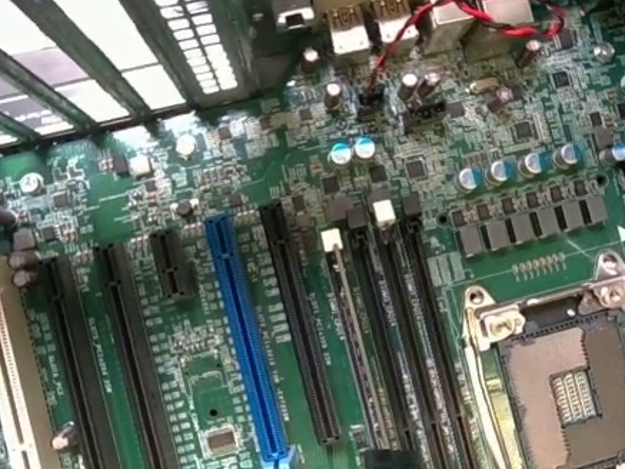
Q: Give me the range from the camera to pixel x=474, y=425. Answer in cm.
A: approx. 20.8 cm
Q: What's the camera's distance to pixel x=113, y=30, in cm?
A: approx. 15.4 cm
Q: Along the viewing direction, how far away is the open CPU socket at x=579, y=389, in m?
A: approx. 0.211 m
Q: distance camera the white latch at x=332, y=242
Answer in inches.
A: approx. 7.7 in
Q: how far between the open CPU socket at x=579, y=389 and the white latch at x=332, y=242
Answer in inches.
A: approx. 4.5 in
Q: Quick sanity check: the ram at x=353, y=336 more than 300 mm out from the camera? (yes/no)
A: no
